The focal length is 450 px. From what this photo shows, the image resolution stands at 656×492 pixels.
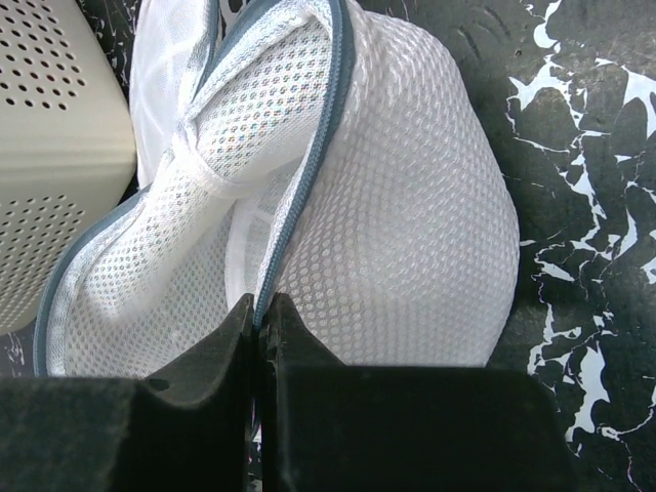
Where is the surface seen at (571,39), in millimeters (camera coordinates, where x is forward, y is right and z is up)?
(178, 92, 79)

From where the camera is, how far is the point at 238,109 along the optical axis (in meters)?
0.147

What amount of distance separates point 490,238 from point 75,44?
0.970 ft

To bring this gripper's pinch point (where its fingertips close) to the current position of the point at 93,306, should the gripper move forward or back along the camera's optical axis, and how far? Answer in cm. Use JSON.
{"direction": "forward", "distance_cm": 2.6}

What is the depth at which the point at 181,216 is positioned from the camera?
0.533ft

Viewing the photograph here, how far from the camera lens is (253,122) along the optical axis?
145 mm

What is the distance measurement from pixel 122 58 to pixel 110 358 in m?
0.234

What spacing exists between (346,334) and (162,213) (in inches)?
3.20

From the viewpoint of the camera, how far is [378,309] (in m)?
0.154

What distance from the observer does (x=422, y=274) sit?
6.21 inches

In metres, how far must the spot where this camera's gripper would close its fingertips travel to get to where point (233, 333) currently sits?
0.046

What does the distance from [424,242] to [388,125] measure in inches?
1.73

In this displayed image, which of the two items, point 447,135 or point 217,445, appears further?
point 447,135

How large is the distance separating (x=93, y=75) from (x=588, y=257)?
30.9cm

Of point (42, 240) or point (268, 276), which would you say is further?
point (42, 240)

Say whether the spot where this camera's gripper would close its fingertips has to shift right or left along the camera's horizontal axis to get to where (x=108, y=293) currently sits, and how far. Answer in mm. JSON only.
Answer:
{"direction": "left", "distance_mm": 67}

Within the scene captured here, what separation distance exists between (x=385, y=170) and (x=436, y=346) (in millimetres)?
81

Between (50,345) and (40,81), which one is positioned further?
(40,81)

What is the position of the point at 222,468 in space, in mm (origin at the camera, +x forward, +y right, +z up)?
(67, -16, -35)

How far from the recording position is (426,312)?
0.546 feet

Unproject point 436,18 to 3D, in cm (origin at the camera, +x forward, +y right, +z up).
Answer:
(20.1, 4.7, 10.0)

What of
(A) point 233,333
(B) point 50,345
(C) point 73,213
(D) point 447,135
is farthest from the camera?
(C) point 73,213

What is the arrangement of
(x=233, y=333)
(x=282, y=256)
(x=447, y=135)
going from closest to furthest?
(x=233, y=333)
(x=282, y=256)
(x=447, y=135)

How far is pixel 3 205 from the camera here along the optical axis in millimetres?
249

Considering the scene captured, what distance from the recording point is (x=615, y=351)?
0.189 metres

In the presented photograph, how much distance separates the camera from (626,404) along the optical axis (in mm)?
191

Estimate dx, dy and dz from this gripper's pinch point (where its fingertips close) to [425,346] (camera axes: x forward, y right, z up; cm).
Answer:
(2.9, 6.0, -2.1)
